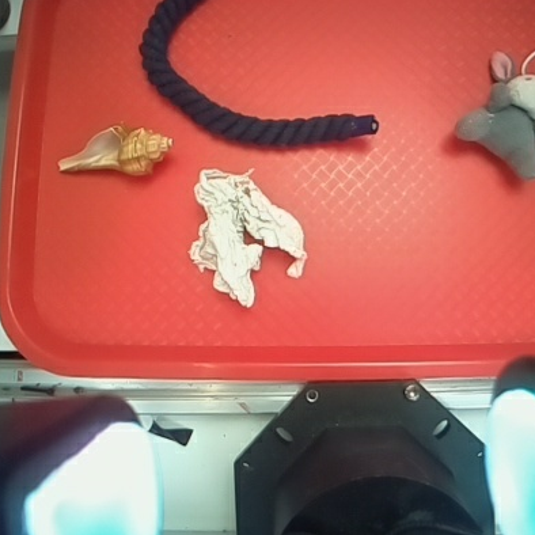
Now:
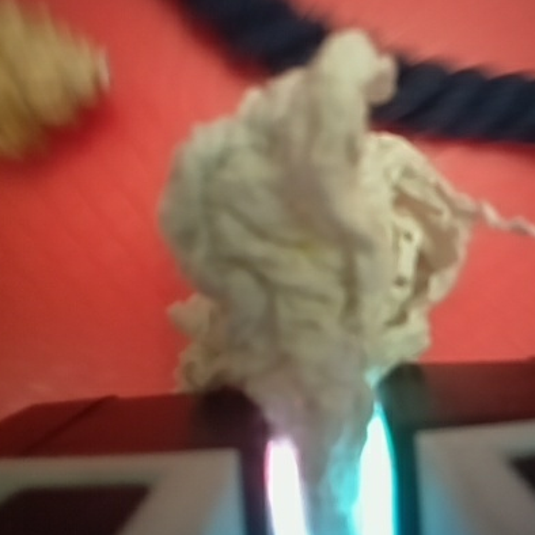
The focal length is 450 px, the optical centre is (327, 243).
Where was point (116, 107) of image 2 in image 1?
[174, 158]
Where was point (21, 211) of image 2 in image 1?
[144, 200]
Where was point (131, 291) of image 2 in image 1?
[186, 223]
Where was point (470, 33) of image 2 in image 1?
[299, 107]
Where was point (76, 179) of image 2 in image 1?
[163, 186]
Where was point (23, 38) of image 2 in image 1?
[146, 138]
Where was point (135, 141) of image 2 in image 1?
[182, 169]
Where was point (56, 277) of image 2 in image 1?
[159, 223]
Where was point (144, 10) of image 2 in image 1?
[179, 124]
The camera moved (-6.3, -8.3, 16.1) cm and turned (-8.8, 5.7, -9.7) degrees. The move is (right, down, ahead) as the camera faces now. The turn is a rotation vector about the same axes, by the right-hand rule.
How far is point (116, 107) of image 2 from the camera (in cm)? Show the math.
In image 1: (174, 158)
Lens distortion: small
Corrected for the turn = (174, 158) rotated by (8.8, -5.7, 9.7) degrees = (138, 48)
Shift in y = 48 - 107 = -59 px
Pixels from centre = 48 - 243 = -195 px
Depth = (focal length · move down - pixels from centre · move ahead) / shift = (450 · (-8.3) - (-195) · 16.1) / (-59) = (-3735 - (-3139.5)) / (-59) = -595.5 / (-59) = 10.1 cm
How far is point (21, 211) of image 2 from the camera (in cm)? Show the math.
In image 1: (144, 200)
Lens distortion: too large to triangulate
Depth ≈ 10.0 cm
